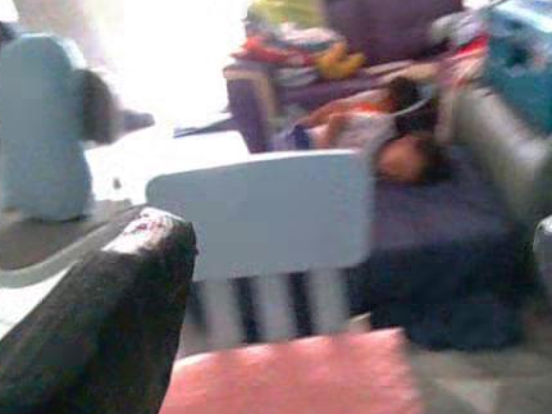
Q: Please tell me the depth of the spot at (x=327, y=312) as seen from the camera. Roughly is fine. Reply in plain English.
A: The camera is 80 cm from the spot at (x=327, y=312).
Q: Estimate depth: the spot at (x=169, y=355). Roughly is fine. Reply in plain English.
A: Looks like 9 cm.
Q: Camera distance of the spot at (x=267, y=304)? Roughly is fine. Reply in plain English.
A: The spot at (x=267, y=304) sits about 82 cm away.
Q: Now find how far the spot at (x=106, y=341) is from the spot at (x=327, y=312). Roughly is fine. Reply in plain English.
A: roughly 76 cm
Q: From this vantage point, how far off is the spot at (x=359, y=168)? Roughly is fine. Reply in plain English.
A: About 74 cm.
Q: The spot at (x=316, y=406) and the spot at (x=108, y=344): distance? Roughly is fine. Reply in plain English.
A: Best guess: 66 cm.
Q: Find the distance between the spot at (x=316, y=406) and the camera. Roughly is fine. Reply in plain English.
A: It's 67 cm away.
